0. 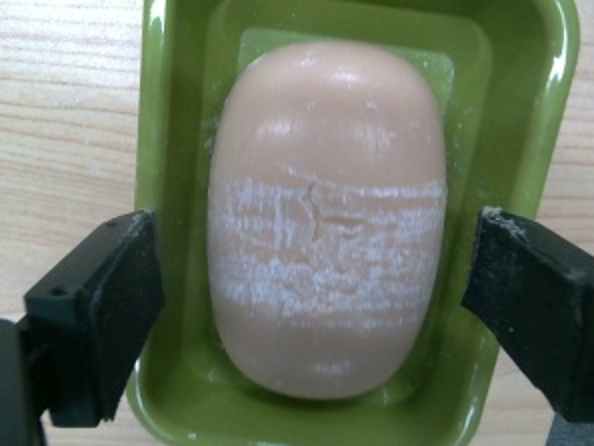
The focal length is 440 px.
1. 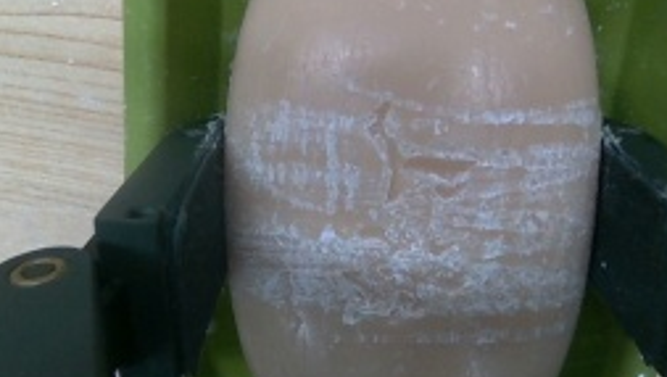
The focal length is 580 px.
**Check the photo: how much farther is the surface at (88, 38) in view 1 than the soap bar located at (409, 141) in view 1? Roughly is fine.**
5 centimeters

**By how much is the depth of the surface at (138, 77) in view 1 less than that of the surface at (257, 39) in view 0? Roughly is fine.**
3 centimeters

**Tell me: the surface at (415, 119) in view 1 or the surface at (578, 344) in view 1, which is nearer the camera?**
the surface at (415, 119) in view 1

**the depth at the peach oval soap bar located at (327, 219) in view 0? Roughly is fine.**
8 centimeters

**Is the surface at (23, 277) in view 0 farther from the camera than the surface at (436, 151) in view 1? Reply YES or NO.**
YES

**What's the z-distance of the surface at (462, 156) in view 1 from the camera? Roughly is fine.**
7 centimeters

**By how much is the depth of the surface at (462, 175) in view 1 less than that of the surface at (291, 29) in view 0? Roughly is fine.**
5 centimeters

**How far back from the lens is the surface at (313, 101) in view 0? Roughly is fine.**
8 centimeters

